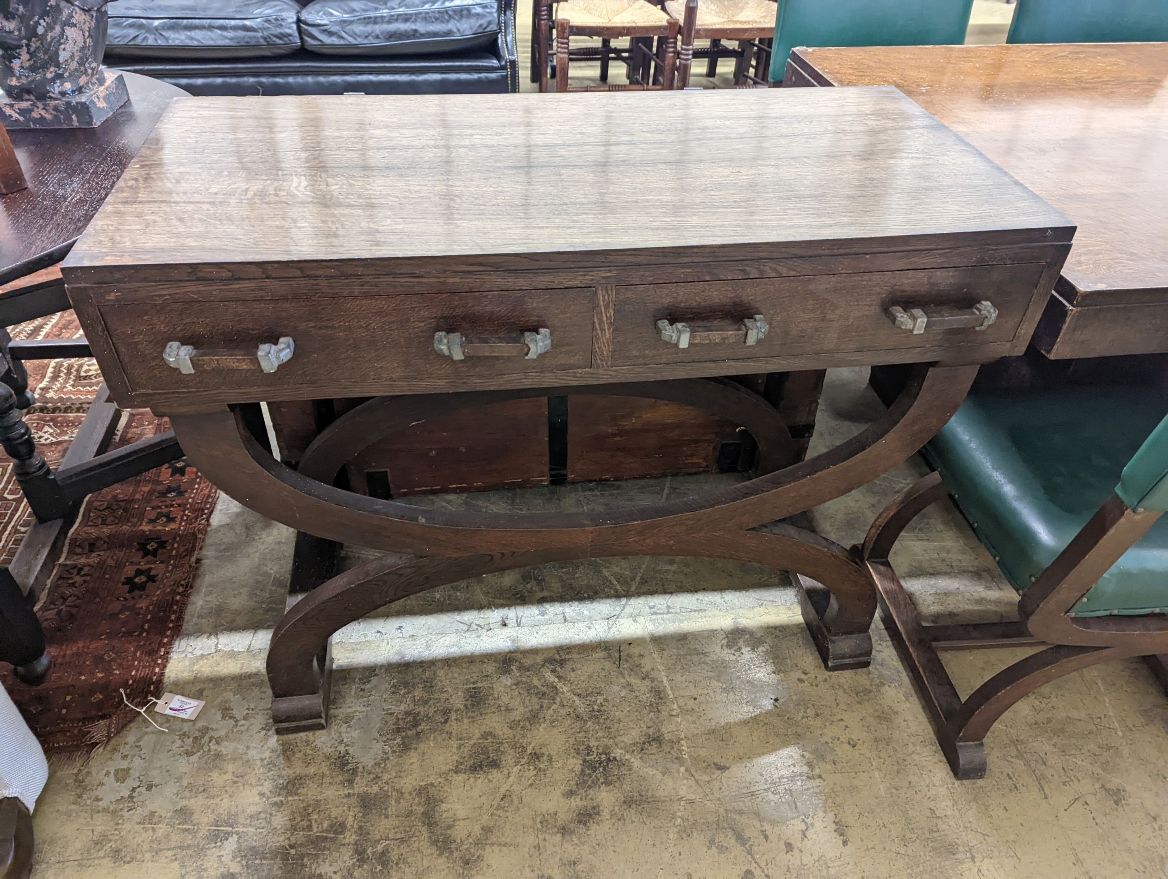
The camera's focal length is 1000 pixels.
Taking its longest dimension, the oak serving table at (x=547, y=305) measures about 118.1 centimeters.
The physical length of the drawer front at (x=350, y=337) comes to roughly 54.5 centimeters.
